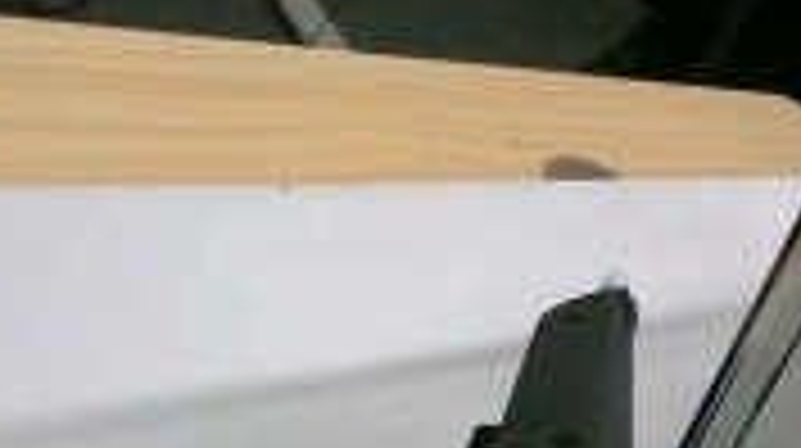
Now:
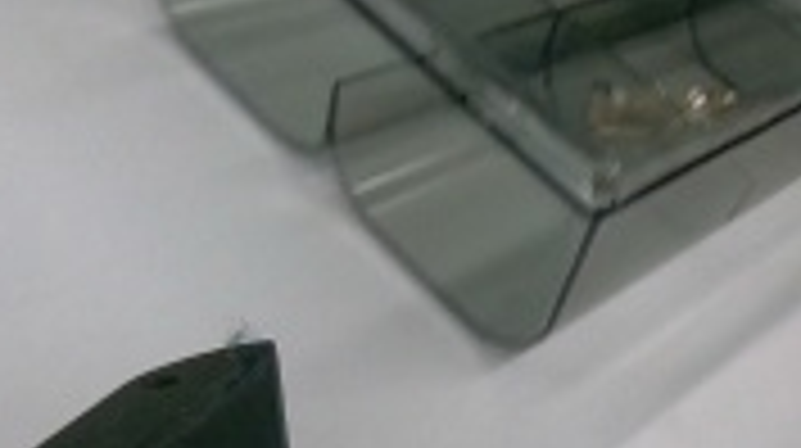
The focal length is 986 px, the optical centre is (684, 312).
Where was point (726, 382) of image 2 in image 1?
out of view
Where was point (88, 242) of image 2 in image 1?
out of view
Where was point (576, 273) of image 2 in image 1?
out of view
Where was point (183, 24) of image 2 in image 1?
out of view
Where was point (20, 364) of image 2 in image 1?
out of view
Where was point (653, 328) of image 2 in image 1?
out of view
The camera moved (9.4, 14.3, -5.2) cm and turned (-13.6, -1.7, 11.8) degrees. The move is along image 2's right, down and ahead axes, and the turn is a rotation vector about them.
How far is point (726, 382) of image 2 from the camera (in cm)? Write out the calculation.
Same point in image 1: out of view, so can't triangulate
Depth ≈ 20.7 cm
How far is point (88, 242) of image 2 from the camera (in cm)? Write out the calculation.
Same point in image 1: out of view, so can't triangulate
Depth ≈ 17.3 cm
